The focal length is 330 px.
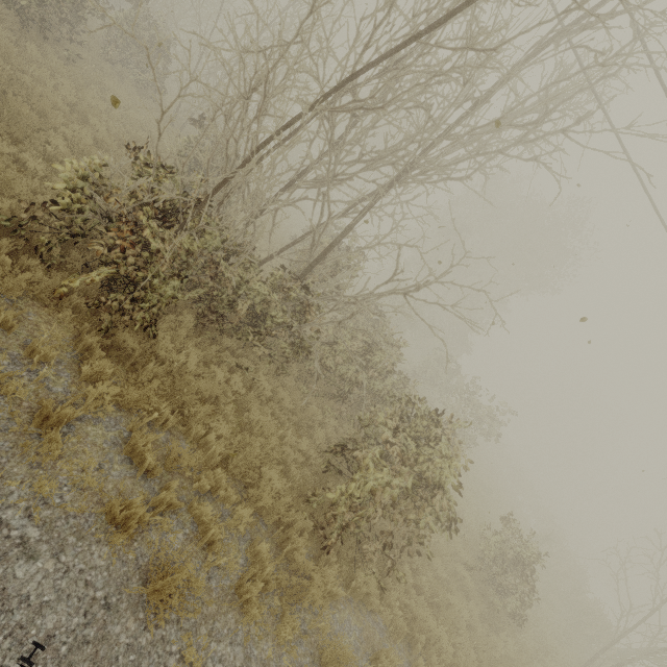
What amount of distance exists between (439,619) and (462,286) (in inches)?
290

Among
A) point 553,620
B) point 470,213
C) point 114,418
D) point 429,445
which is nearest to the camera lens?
point 114,418

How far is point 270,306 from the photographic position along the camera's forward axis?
26.4 feet

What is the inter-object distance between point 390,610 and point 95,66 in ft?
65.9

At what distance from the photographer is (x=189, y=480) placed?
493 cm

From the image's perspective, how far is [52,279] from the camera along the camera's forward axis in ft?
16.5

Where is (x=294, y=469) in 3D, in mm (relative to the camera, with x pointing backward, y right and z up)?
(-7023, -823, -2864)

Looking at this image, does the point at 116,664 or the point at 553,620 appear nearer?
the point at 116,664

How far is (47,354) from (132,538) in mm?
2534

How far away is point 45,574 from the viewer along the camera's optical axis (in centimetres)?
312

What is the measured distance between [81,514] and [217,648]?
86.0 inches

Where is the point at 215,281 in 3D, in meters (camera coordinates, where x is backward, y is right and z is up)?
(-7.42, -2.63, 1.15)

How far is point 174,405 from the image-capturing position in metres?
5.37

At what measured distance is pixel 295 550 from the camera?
5.41 m

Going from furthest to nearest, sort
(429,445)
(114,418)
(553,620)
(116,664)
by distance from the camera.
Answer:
(553,620) → (429,445) → (114,418) → (116,664)

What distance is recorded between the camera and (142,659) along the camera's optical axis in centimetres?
328

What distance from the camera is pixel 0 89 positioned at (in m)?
7.26

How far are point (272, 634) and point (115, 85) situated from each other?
16.7 metres

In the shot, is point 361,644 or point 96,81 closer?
point 361,644

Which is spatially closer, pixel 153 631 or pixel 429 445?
pixel 153 631

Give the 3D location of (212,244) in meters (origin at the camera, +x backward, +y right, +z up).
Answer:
(-6.13, -2.23, 1.64)

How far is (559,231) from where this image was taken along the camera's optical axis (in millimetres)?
26750
